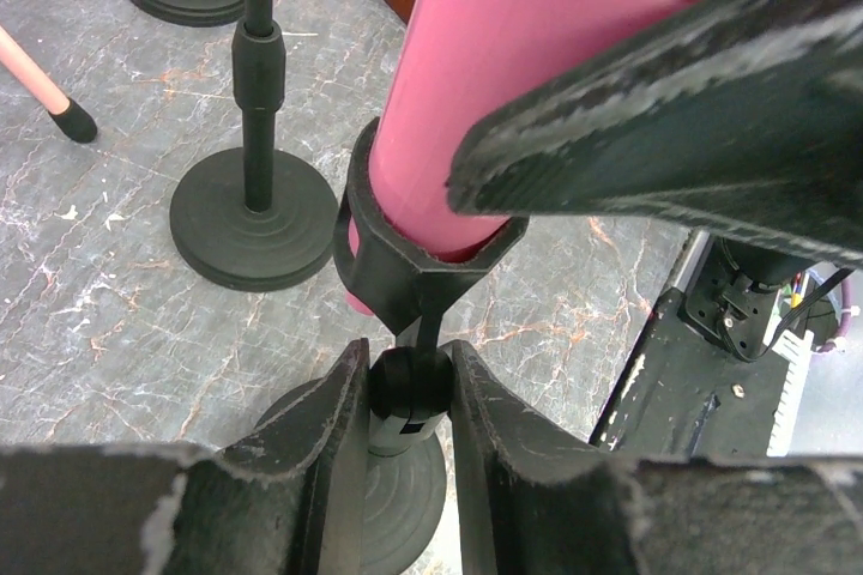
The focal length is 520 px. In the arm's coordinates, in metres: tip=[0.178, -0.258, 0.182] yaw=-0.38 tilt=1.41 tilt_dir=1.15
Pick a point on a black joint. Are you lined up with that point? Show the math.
Black joint: at (258, 50)
Going straight down, the gripper lands at: (413, 353)
Gap right in the picture ≈ -0.065 m
Gap up in the picture ≈ 0.145 m
Picture right, in the arm's axes = (cos(yaw), sin(yaw)) = (cos(-0.38), sin(-0.38)) = (0.929, -0.371)
Picture up, in the arm's axes = (-sin(yaw), cos(yaw)) = (0.371, 0.929)
Move = gap right × picture right + gap up × picture up = -0.065 × (0.929, -0.371) + 0.145 × (0.371, 0.929) = (-0.007, 0.159) m
New position = tip + move = (0.178, -0.258) + (-0.007, 0.159) = (0.171, -0.099) m
Distance to move = √((-0.007)² + 0.159²) = 0.159 m
Lined up (within 0.02 m)? 0.159 ≥ 0.02, so no
